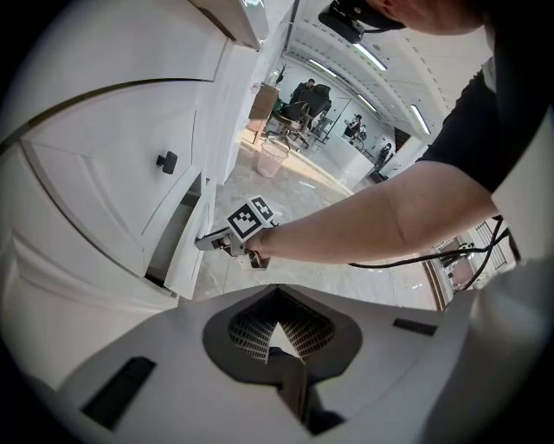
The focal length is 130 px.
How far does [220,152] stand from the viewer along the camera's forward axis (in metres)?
0.747

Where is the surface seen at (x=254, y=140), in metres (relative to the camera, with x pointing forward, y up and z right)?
(1.625, 1.117, -0.308)

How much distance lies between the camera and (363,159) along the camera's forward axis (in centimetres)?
271.5

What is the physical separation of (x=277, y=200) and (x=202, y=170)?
2.651 ft

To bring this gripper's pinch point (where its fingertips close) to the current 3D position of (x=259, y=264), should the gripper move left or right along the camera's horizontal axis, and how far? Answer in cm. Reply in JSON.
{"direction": "left", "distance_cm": 4.9}

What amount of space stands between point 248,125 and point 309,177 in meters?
1.056

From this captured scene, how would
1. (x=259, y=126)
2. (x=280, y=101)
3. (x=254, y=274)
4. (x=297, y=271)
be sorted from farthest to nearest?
(x=280, y=101) > (x=259, y=126) > (x=297, y=271) > (x=254, y=274)

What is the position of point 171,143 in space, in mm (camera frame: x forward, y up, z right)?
(153, 120, -161)

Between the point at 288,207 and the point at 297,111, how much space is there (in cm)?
164.5

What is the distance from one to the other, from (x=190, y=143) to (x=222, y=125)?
22.64 inches

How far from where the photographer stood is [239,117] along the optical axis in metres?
0.604

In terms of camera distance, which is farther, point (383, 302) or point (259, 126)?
point (259, 126)

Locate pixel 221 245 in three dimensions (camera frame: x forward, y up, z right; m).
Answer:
(0.281, -0.055, -0.125)

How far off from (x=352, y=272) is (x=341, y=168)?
2.788m

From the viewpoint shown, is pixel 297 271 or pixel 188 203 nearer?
pixel 188 203

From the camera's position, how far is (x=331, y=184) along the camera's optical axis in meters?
1.964

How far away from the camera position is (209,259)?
1.986 feet

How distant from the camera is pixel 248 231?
251 mm

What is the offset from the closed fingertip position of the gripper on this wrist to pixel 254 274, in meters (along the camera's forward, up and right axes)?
(0.556, -0.230, -0.127)

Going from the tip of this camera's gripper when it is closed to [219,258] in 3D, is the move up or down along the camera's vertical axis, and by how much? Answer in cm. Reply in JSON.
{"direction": "down", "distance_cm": 14.0}

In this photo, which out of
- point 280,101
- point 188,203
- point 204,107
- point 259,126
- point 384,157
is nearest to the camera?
point 204,107

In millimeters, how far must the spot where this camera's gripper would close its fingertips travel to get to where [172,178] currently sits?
252

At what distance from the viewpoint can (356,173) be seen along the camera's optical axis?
300.8 centimetres

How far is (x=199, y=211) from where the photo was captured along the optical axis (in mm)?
275

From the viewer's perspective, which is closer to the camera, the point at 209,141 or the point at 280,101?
the point at 209,141

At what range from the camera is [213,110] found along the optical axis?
54.8 centimetres

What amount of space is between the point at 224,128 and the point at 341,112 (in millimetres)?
4855
